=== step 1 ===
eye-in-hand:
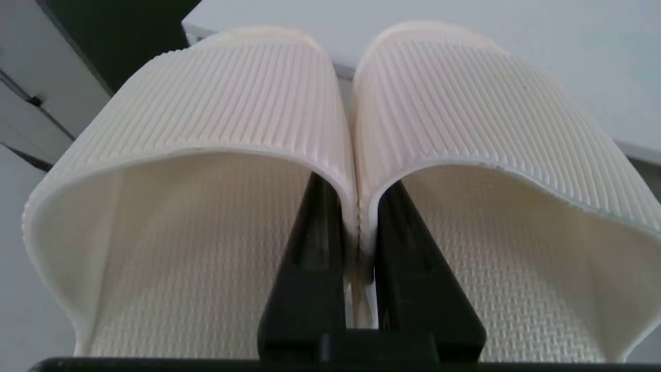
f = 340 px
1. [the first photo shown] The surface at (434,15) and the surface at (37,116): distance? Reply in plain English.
The surface at (37,116) lies at a distance from the surface at (434,15) of about 49 cm.
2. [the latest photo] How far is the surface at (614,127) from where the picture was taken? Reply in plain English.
Seen from the camera, the surface at (614,127) lies at a depth of 26 cm.
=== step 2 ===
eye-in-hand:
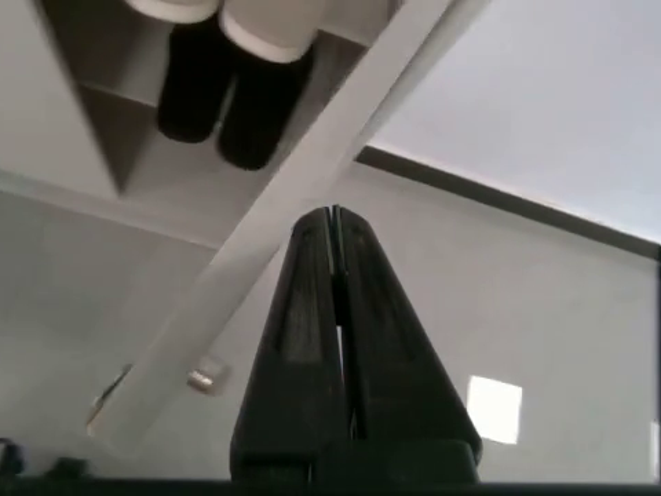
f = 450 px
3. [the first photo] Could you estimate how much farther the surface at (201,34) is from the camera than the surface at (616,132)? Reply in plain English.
The camera's distance to the surface at (201,34) is greater than its distance to the surface at (616,132) by 10 cm.
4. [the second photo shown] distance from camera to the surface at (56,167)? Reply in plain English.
The surface at (56,167) appears at a camera distance of 66 cm.
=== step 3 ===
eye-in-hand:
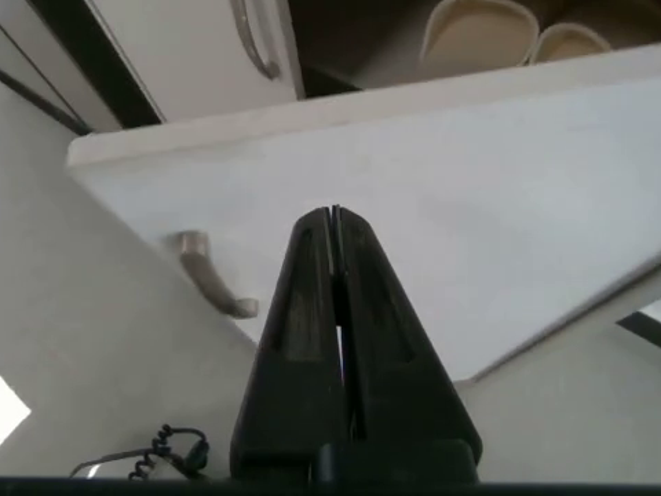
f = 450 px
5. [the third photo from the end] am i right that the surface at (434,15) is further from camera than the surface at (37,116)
No.
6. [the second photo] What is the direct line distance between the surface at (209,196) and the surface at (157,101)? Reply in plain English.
Going straight from the surface at (209,196) to the surface at (157,101) covers 23 cm.
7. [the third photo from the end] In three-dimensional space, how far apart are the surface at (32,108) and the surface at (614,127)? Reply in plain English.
The real-world distance between the surface at (32,108) and the surface at (614,127) is approximately 60 cm.
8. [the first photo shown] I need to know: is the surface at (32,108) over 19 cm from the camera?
Yes.
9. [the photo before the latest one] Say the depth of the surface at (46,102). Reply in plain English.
The estimated depth of the surface at (46,102) from the camera is 48 cm.
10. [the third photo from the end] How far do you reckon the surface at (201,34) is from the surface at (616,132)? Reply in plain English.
The distance of the surface at (201,34) from the surface at (616,132) is about 39 cm.
